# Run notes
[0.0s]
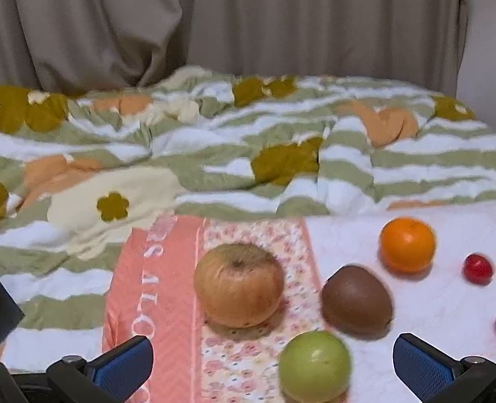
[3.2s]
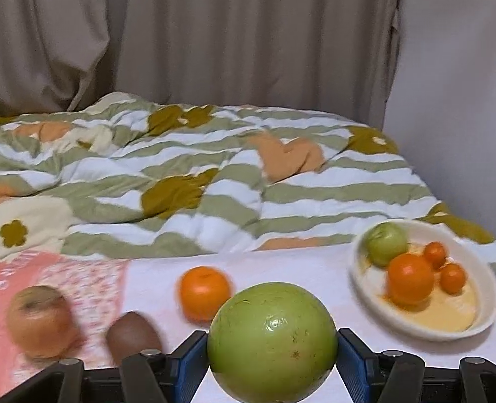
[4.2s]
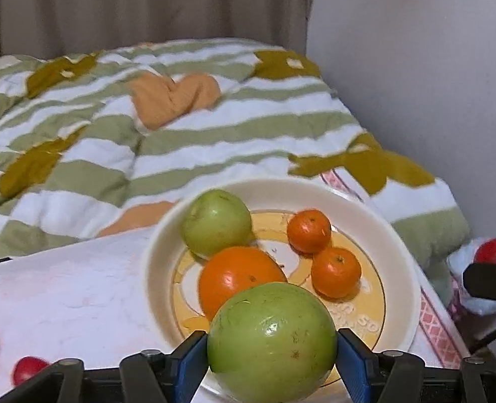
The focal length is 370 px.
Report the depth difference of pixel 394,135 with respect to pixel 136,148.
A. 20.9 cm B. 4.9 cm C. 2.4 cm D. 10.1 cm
A.
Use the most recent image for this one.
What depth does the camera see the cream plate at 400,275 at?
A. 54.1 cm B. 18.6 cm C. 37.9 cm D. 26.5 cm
D.
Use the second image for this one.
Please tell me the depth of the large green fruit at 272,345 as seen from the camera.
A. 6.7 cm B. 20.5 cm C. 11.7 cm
C.
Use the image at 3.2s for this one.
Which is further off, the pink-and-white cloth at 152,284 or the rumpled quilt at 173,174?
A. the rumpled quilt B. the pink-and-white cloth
A.
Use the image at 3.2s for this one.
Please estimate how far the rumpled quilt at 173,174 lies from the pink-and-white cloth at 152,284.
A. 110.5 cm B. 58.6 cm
B.
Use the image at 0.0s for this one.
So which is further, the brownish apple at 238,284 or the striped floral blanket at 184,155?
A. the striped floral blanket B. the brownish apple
A.
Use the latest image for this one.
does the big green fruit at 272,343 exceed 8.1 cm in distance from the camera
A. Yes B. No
A.
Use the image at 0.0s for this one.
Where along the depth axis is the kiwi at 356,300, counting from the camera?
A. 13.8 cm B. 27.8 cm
B.
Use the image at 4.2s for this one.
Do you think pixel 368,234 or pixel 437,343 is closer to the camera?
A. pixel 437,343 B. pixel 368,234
A.
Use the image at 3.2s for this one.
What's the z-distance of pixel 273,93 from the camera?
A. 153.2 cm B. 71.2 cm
A.
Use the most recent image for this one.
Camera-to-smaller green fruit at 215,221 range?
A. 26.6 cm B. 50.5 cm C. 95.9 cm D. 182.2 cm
A.
